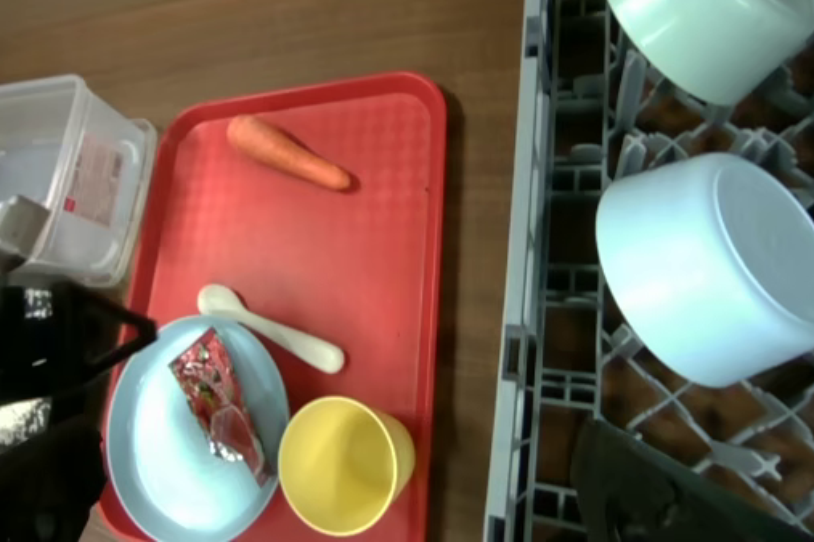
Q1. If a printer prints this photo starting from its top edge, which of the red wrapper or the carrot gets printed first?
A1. The carrot

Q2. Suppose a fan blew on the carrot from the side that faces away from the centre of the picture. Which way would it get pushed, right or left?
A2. Right

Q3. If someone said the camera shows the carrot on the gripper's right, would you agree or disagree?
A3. Disagree

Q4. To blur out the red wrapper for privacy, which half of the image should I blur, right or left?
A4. Left

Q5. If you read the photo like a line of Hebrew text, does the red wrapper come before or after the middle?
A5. After

